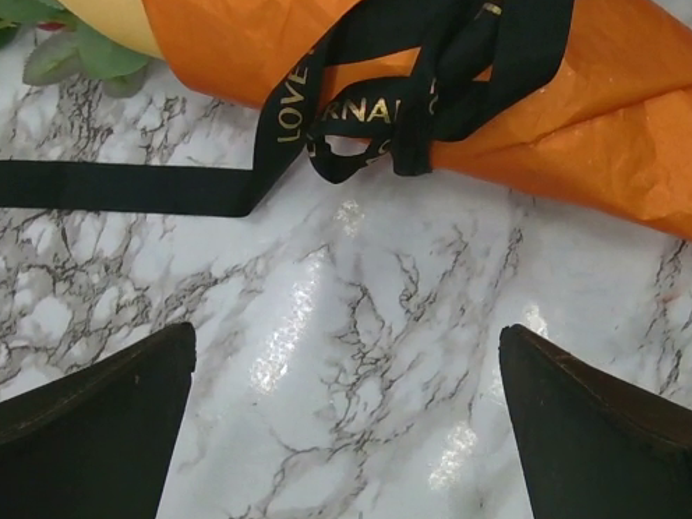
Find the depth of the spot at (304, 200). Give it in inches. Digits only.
10.9
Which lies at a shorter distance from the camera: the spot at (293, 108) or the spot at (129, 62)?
spot at (293, 108)
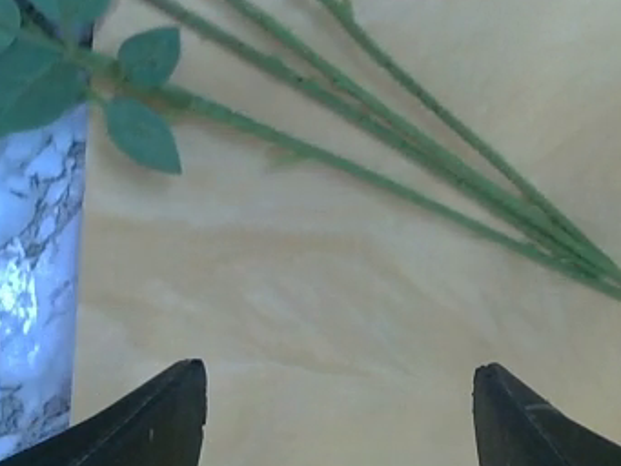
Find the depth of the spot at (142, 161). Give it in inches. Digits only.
10.2
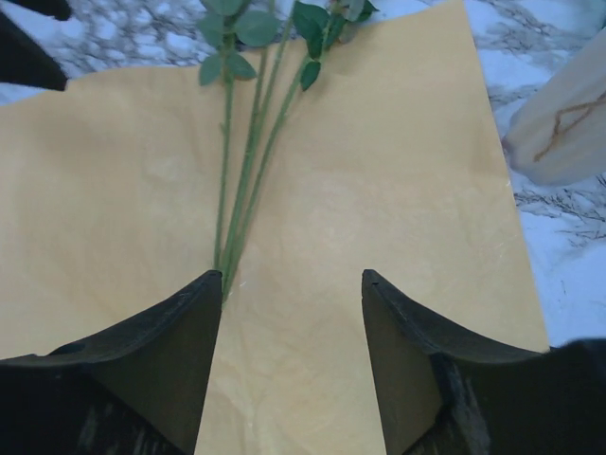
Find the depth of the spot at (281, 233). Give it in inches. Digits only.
14.1
